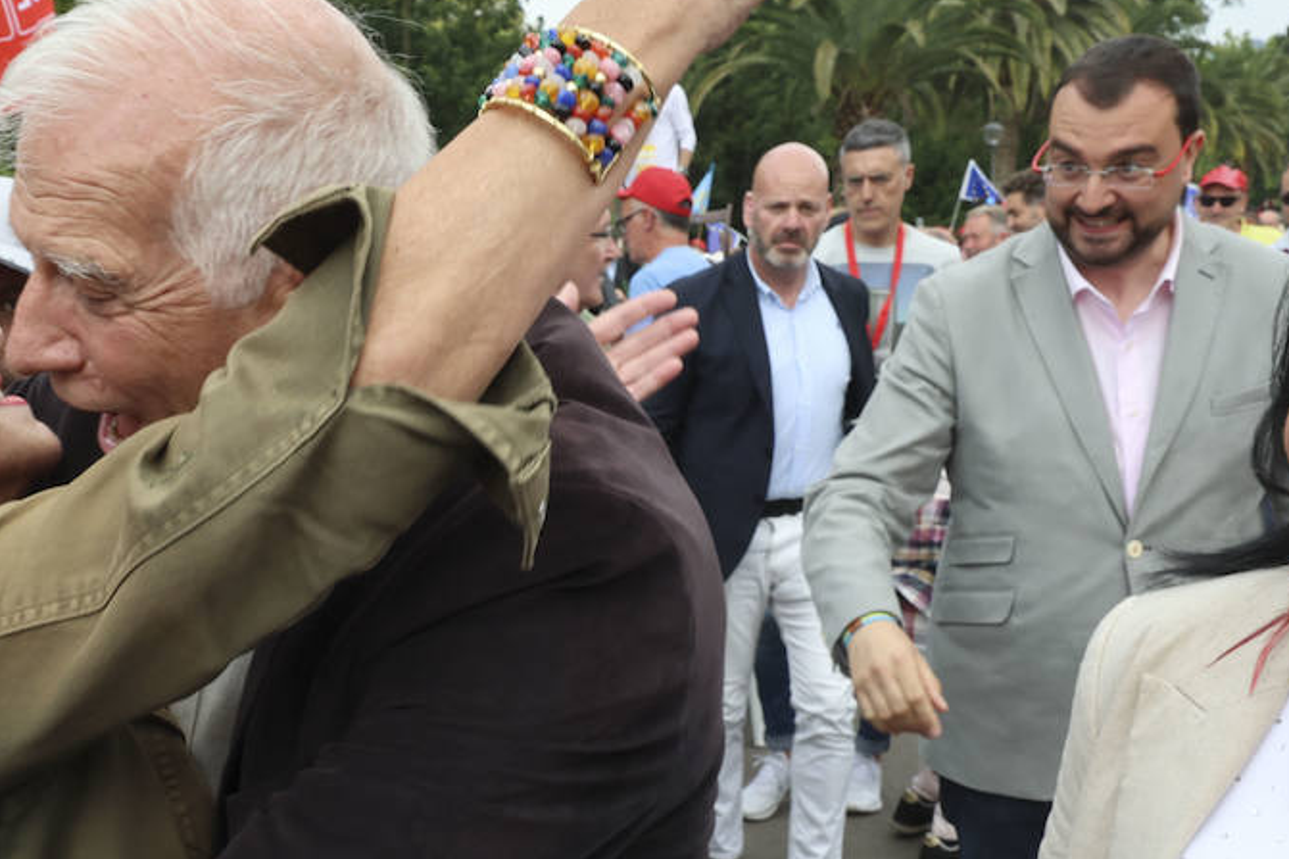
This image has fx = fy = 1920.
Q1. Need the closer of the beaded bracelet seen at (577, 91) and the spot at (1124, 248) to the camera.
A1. the beaded bracelet seen at (577, 91)

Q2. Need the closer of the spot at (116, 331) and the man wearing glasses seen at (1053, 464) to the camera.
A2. the spot at (116, 331)

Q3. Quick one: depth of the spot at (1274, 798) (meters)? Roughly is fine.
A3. about 1.12 meters

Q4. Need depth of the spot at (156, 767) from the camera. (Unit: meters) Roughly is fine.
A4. about 0.92 meters

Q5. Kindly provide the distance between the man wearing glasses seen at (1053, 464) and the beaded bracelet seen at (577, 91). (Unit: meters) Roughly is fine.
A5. about 1.42 meters

